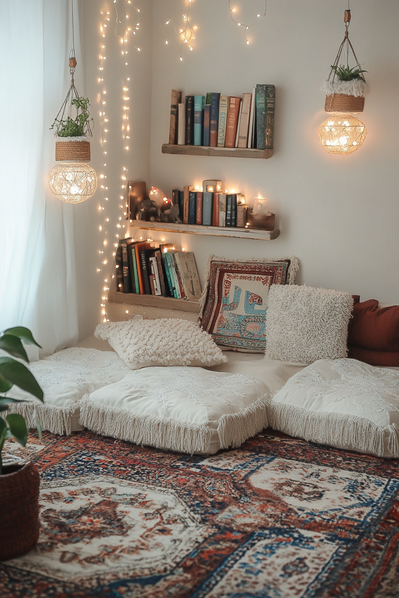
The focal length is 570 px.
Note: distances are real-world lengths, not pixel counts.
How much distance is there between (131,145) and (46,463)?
6.69ft

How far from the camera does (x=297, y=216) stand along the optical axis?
3225 millimetres

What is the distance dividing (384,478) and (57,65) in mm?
2299

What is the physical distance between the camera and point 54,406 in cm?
230

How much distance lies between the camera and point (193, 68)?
3.35 metres

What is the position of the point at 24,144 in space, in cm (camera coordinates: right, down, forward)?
(-80, -70, 261)

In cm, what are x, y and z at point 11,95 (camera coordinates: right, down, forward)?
(-83, -90, 252)

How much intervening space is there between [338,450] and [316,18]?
2218mm

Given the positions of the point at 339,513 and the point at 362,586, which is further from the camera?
the point at 339,513

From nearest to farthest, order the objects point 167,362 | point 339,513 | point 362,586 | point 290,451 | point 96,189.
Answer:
1. point 362,586
2. point 339,513
3. point 290,451
4. point 167,362
5. point 96,189

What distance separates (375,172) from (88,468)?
2.08 m

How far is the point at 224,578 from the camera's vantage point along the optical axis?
142 cm

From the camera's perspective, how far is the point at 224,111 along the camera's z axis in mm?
3191

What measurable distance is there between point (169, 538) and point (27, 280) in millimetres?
1532

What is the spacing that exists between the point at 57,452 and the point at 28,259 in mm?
980

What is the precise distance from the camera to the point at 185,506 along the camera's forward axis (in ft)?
5.76

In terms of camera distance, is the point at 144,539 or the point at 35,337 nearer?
the point at 144,539

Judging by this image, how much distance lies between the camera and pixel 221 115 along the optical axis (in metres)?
3.20

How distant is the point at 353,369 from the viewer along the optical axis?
2584mm

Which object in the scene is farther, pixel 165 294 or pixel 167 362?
pixel 165 294

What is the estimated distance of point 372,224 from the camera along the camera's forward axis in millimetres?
3059

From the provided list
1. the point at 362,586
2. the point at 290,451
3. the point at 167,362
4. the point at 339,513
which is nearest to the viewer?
the point at 362,586

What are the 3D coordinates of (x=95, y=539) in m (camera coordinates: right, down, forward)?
(-0.28, 0.66, 1.57)
